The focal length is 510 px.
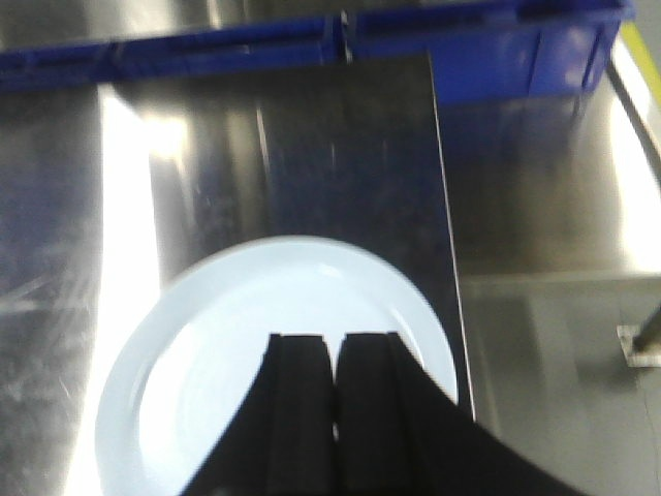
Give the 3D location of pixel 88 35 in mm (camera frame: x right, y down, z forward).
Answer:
(-220, -177, 462)

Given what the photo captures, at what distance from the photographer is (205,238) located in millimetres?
357

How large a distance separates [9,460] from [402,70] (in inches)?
15.39

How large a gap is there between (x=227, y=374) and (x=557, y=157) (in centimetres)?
82.3

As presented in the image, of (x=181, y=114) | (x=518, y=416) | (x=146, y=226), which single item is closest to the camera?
(x=146, y=226)

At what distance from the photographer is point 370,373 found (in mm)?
99

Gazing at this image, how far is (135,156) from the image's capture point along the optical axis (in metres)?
0.423

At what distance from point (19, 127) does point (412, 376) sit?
49.8 cm

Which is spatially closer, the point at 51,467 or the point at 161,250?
the point at 51,467

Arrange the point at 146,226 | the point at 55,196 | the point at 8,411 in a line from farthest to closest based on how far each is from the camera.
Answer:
1. the point at 55,196
2. the point at 146,226
3. the point at 8,411

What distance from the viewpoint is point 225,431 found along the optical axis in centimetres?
8.5

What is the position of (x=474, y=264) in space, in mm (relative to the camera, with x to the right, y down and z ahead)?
(220, 49, 803)

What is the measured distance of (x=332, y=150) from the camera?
396 mm

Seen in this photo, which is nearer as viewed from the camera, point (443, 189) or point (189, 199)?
point (443, 189)

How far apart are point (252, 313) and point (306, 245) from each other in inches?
2.04

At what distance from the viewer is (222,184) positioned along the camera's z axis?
389 millimetres

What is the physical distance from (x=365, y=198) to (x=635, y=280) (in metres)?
0.579

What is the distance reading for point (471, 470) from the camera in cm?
7.1

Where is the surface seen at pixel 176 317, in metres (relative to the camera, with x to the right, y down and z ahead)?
(-0.093, 0.050, 0.304)

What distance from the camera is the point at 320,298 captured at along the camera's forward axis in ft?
1.001

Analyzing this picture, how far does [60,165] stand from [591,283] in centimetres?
70.2

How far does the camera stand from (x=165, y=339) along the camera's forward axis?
0.298m

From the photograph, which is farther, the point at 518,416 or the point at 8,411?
the point at 518,416
